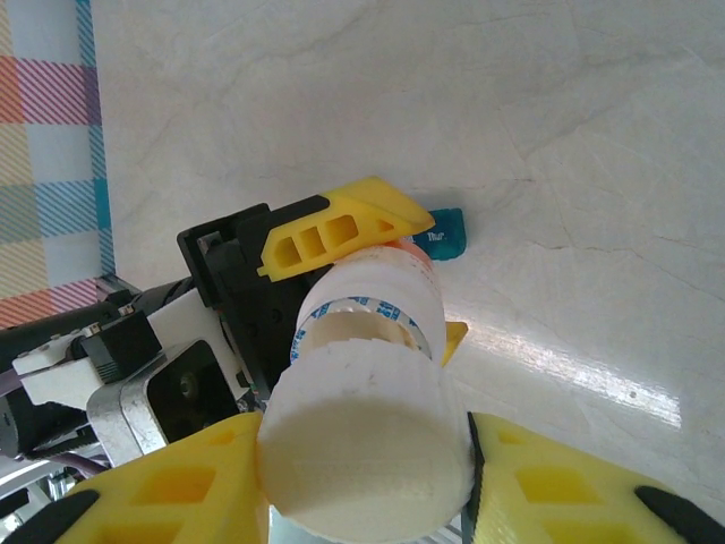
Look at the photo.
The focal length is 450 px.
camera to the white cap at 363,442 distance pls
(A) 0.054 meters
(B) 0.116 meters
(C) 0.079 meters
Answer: C
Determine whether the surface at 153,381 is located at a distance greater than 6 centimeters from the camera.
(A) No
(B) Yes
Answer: B
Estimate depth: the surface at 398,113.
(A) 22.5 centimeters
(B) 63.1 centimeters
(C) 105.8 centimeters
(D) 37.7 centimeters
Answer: D
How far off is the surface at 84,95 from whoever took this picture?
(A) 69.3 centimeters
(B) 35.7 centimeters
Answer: A
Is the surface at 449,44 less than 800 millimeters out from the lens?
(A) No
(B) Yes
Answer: B
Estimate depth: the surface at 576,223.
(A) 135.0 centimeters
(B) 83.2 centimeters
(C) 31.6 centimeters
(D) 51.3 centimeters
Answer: C
